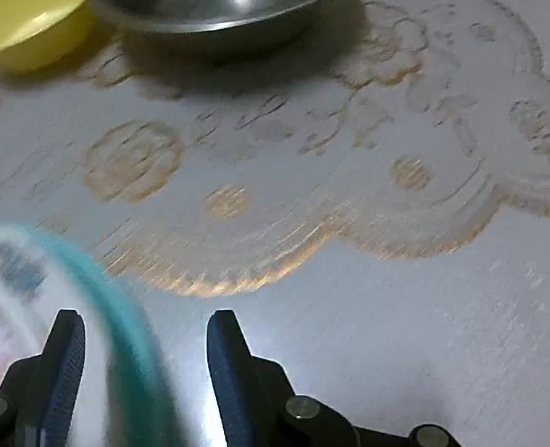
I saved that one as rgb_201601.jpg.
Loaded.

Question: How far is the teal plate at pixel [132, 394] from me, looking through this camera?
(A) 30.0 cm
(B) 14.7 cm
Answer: B

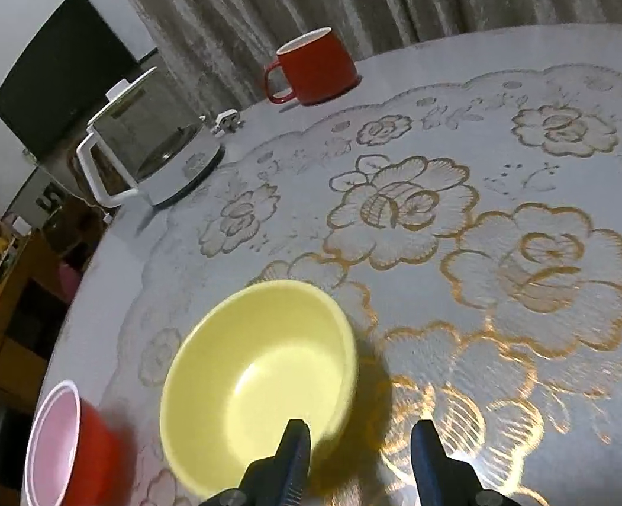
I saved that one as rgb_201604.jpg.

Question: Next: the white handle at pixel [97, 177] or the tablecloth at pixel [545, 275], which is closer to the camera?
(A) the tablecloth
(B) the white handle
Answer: A

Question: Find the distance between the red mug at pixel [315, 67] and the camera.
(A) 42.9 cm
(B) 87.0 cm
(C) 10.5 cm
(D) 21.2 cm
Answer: A

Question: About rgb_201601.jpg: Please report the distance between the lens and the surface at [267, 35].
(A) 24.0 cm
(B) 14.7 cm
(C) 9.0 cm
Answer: A

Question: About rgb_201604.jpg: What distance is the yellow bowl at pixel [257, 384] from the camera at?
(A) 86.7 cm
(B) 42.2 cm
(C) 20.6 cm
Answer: C

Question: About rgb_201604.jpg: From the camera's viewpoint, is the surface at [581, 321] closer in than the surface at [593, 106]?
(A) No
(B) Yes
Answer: B

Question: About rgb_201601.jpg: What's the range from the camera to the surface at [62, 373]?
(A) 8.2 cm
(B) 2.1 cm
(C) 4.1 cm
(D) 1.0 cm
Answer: A

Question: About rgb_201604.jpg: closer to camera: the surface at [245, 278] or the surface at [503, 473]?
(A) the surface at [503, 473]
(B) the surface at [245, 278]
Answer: A

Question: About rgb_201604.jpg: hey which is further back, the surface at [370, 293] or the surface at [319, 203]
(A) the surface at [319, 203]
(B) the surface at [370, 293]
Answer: A

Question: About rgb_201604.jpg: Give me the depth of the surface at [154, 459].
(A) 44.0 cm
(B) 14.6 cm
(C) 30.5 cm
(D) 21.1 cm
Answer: D

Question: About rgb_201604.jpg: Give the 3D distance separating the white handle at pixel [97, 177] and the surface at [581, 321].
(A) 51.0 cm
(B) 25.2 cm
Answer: A

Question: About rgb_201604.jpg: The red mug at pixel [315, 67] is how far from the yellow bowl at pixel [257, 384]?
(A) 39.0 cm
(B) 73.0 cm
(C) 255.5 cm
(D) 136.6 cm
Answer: A

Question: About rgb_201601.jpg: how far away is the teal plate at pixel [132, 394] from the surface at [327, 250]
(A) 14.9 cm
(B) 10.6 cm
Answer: B

